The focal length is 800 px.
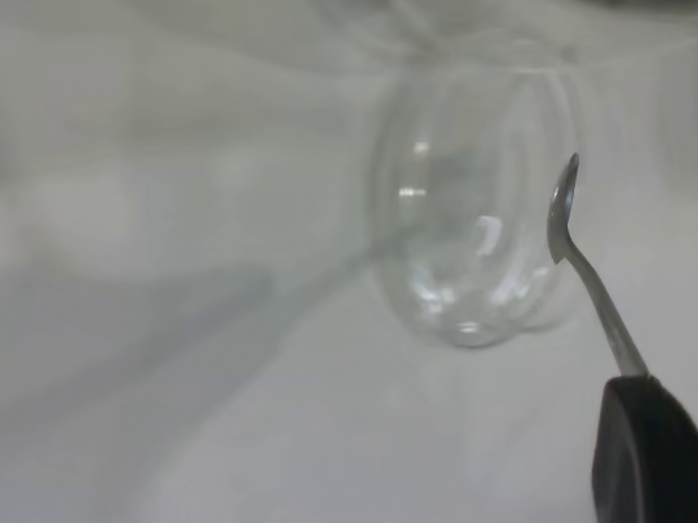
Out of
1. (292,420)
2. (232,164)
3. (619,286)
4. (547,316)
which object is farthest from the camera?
(619,286)

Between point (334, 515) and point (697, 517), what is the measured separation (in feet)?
0.442

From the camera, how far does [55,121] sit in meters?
0.140

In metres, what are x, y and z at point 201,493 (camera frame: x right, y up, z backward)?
(-0.032, -0.051, -0.177)

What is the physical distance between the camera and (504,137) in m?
0.235

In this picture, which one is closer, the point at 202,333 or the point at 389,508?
the point at 202,333

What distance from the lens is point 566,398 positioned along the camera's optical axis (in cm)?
29.2

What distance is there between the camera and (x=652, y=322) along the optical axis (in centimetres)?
33.6

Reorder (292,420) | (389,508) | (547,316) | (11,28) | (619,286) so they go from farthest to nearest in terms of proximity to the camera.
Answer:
(619,286) > (547,316) > (389,508) > (292,420) > (11,28)

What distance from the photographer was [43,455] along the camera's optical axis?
0.150 metres

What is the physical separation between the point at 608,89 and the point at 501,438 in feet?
0.414

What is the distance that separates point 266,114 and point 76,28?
0.044 meters

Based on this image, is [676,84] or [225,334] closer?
[225,334]

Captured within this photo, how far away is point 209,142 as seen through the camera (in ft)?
0.534

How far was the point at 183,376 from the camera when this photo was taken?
0.168 meters

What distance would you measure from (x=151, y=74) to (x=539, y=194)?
0.470 feet

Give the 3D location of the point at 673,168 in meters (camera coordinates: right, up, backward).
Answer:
(0.134, 0.038, -0.326)

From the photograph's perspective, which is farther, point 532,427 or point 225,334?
point 532,427

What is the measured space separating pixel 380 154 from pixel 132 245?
0.070 m

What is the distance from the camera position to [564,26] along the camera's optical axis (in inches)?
9.83

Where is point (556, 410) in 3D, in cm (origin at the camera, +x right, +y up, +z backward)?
(7.5, -5.4, -28.8)

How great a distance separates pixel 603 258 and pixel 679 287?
7.6cm

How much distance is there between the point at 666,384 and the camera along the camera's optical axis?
357mm
